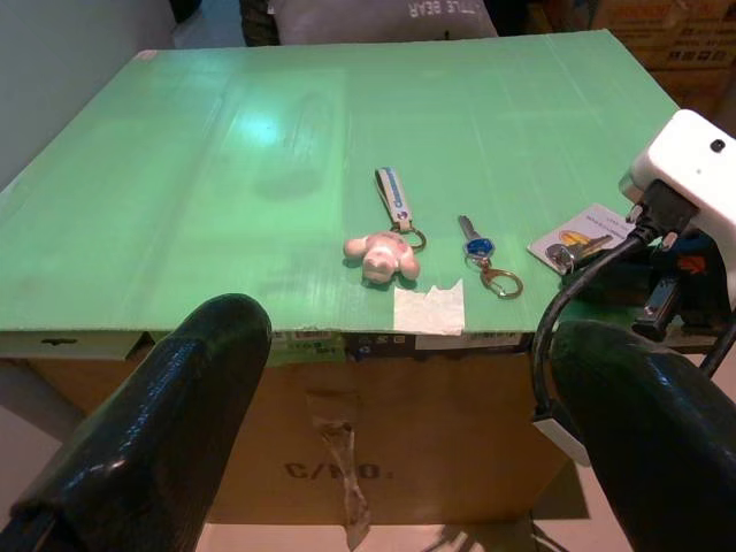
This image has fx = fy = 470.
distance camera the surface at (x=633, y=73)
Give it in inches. approximately 20.2 inches
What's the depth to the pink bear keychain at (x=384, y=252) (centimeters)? approximately 30.6 centimeters
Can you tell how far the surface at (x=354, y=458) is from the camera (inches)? approximately 19.6 inches
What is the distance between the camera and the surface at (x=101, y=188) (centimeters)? approximately 40.4 centimeters
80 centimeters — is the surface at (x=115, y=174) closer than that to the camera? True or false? true
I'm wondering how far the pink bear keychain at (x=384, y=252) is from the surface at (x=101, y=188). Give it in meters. approximately 0.270 meters
